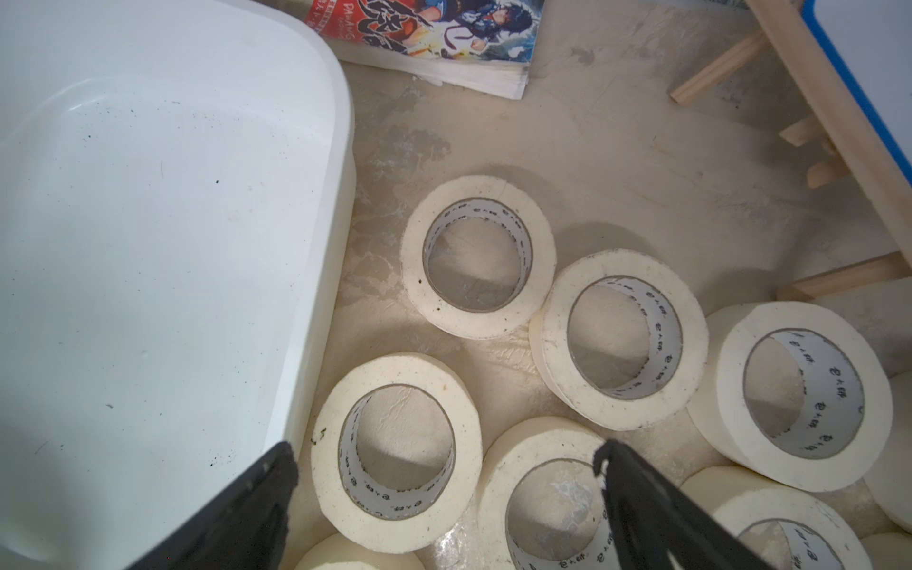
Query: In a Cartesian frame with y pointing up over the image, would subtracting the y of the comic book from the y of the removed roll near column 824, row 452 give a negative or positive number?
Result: negative
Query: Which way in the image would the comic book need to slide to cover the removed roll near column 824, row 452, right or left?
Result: right
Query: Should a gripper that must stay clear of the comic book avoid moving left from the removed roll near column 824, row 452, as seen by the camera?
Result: yes
